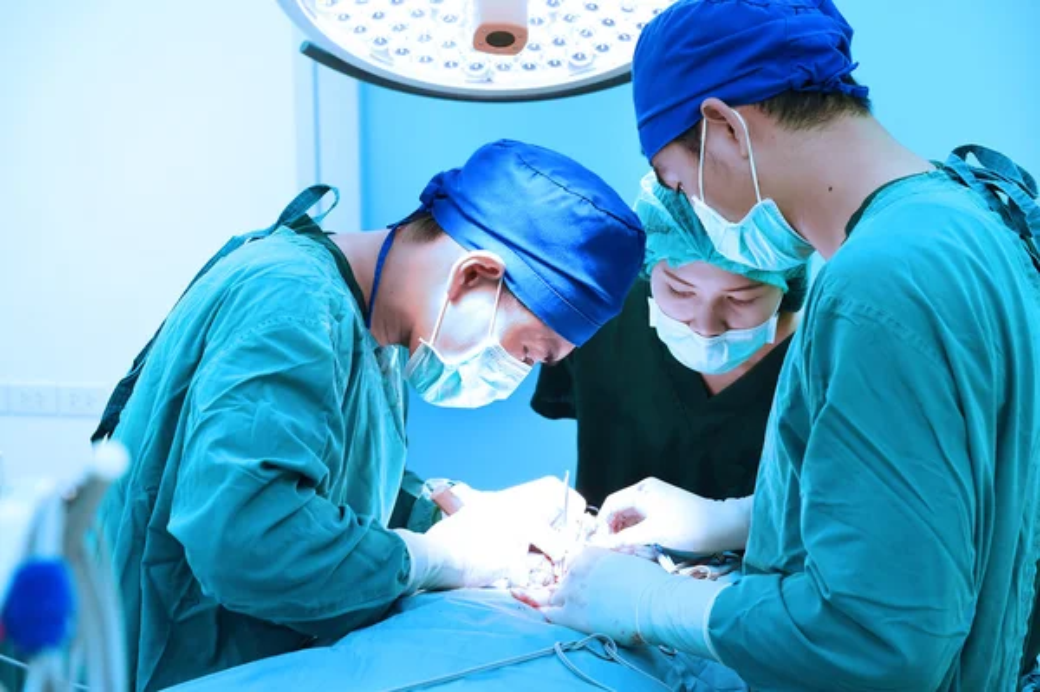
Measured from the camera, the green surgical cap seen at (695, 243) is 158 centimeters away.
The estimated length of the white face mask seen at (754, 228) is 16 centimeters.
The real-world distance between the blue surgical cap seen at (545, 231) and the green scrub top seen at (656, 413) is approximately 51 centimeters.
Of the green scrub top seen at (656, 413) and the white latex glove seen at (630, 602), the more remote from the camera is the green scrub top.
